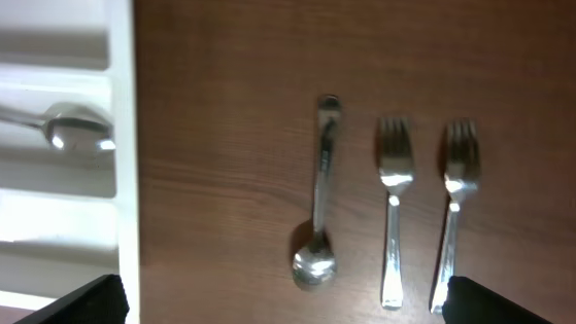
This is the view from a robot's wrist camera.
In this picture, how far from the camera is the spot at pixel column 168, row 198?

about 323 millimetres

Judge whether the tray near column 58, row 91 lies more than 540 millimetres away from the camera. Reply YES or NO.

NO

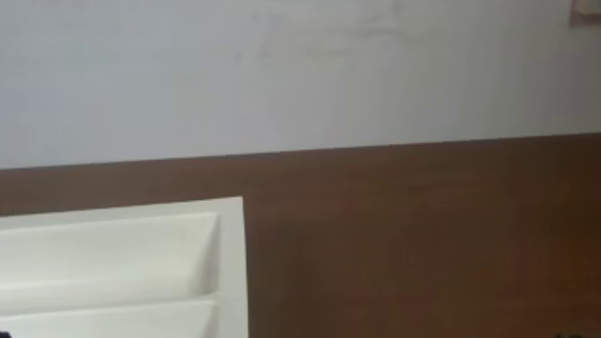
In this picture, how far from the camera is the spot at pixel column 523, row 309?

about 390 millimetres

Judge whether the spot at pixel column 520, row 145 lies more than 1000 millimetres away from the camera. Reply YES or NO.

NO

